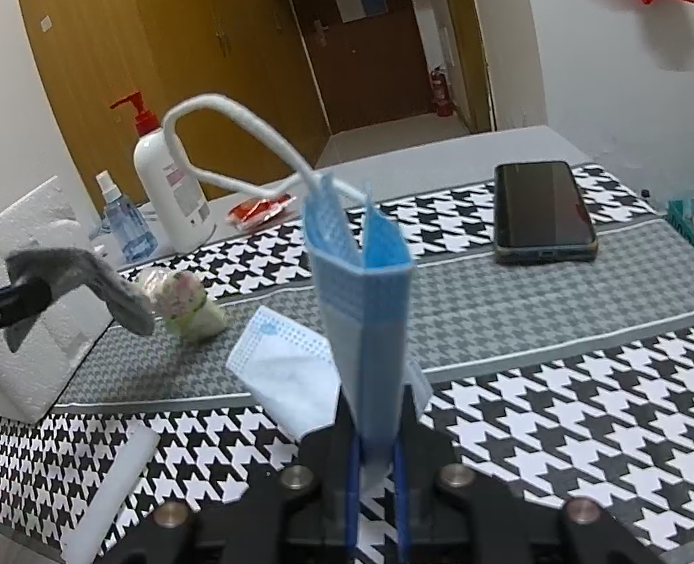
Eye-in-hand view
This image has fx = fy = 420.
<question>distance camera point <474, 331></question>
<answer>Approximately 234 millimeters</answer>
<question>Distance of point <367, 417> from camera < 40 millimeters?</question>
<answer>No</answer>
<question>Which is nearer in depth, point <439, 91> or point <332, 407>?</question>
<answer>Point <332, 407></answer>
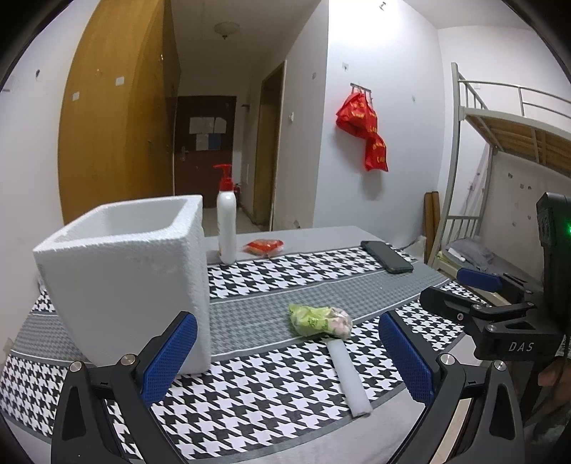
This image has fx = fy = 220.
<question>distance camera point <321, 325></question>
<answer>Approximately 263 millimeters</answer>
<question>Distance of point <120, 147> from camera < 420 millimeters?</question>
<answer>No</answer>
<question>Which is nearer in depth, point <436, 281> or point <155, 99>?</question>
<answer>Point <436, 281></answer>
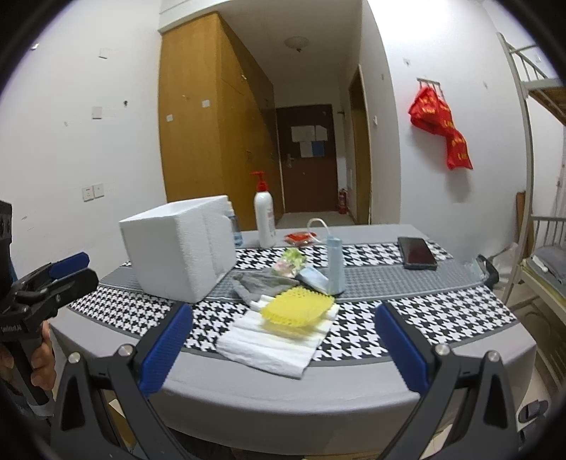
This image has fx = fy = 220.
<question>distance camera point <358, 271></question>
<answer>Approximately 410 millimeters</answer>
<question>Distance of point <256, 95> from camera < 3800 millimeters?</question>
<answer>Yes</answer>
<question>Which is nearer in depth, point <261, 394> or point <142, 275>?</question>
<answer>Point <261, 394></answer>
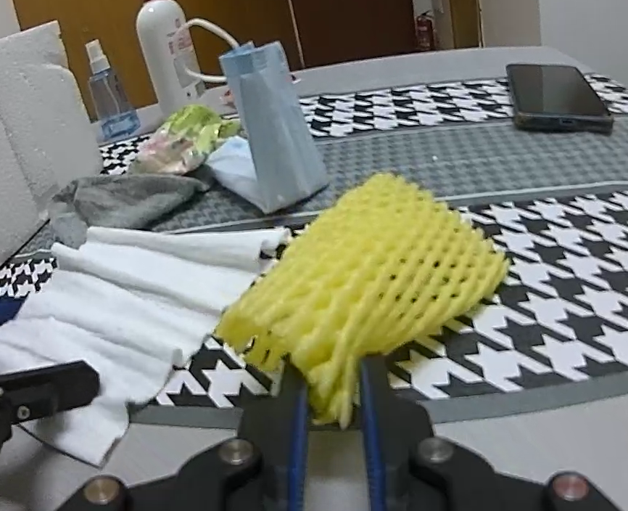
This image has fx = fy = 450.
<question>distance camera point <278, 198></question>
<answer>Approximately 242 millimeters</answer>
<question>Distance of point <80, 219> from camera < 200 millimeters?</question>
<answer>No</answer>
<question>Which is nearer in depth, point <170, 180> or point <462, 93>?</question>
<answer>Point <170, 180></answer>
